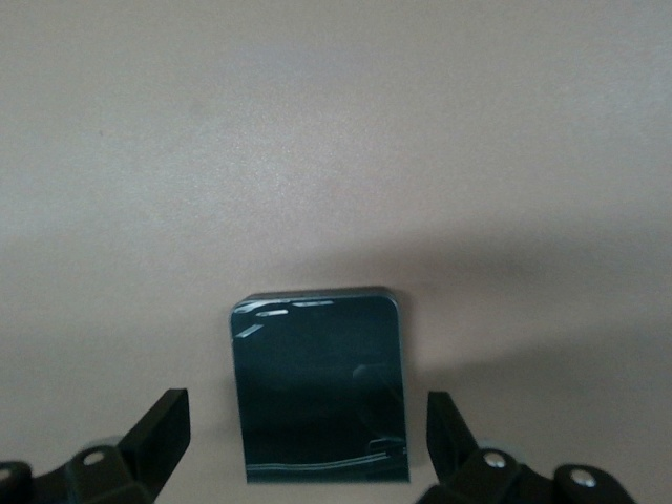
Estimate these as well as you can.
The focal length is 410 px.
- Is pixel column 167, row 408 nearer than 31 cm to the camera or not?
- Yes.
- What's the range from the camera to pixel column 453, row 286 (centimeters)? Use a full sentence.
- The distance between the lens and pixel column 453, row 286 is 17.9 cm.
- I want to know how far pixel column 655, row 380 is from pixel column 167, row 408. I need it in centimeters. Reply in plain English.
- Straight-line distance, pixel column 655, row 380 to pixel column 167, row 408: 19.5 cm.
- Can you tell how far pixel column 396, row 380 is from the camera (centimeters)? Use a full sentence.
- Pixel column 396, row 380 has a depth from the camera of 16.9 cm.
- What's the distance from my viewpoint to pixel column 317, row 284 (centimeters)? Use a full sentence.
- Pixel column 317, row 284 sits 18.6 cm from the camera.
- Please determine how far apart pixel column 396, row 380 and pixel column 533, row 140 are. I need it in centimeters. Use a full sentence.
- distance from pixel column 396, row 380 to pixel column 533, row 140 is roughly 11.7 cm
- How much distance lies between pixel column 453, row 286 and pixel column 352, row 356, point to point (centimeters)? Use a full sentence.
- The distance from pixel column 453, row 286 to pixel column 352, row 356 is 5.4 cm.
